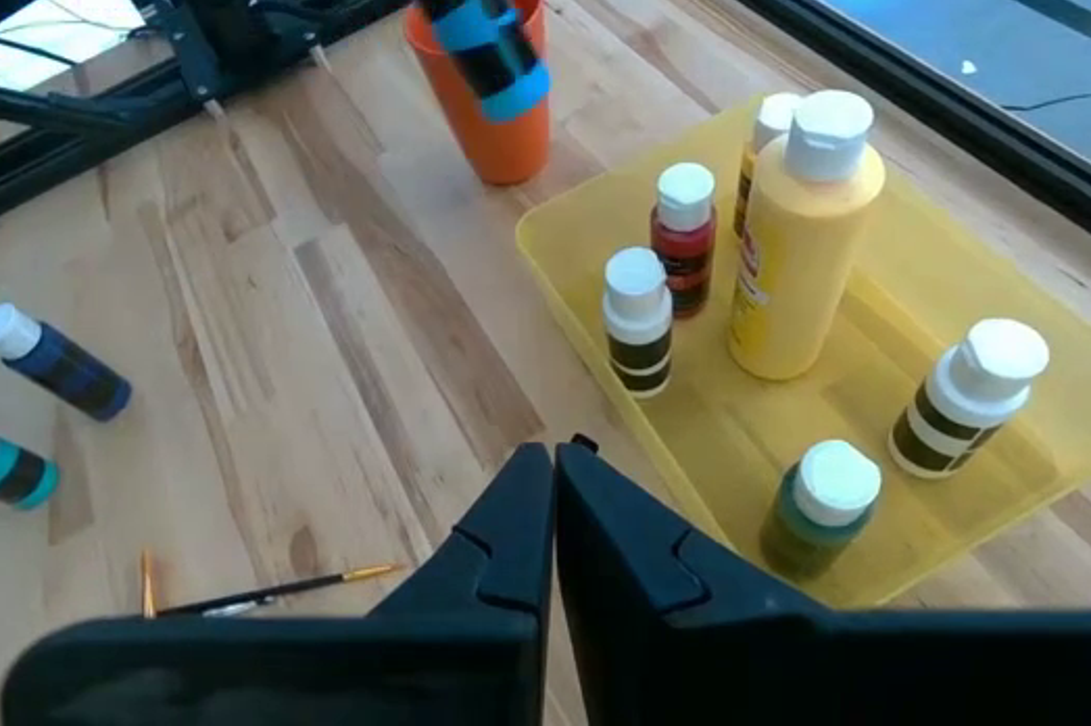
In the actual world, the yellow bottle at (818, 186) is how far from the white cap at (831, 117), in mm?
26 millimeters
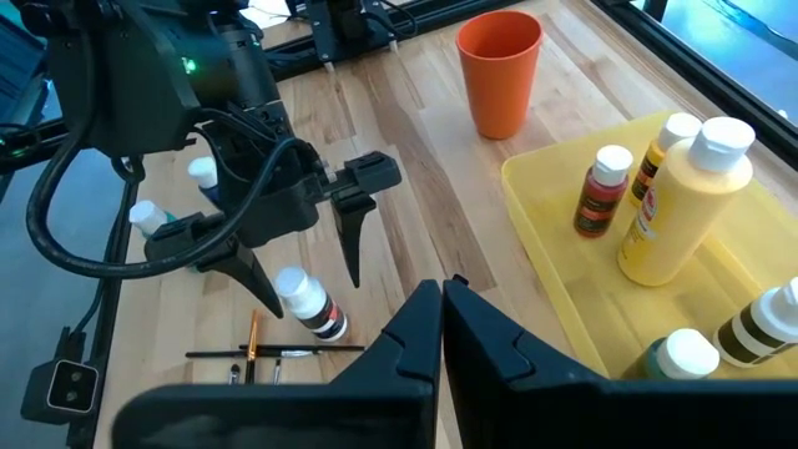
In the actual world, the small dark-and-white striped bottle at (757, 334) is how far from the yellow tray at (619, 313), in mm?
95 millimeters
